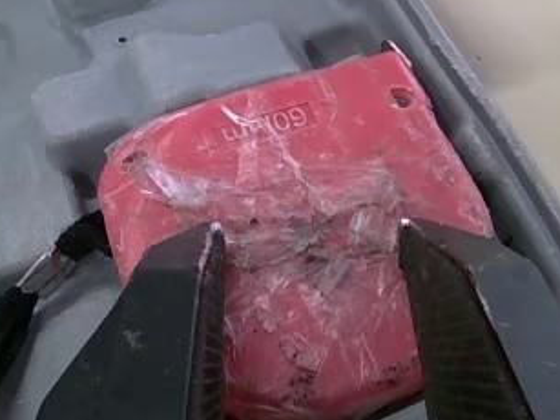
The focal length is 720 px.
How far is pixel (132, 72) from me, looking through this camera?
It's about 13 cm away.
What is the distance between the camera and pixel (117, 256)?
The depth is 11 cm.
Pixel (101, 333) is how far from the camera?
7 cm from the camera.
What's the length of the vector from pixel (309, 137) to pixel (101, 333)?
Close to 5 cm.
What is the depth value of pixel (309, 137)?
About 11 cm from the camera.
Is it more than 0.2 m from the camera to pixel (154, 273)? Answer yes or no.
no
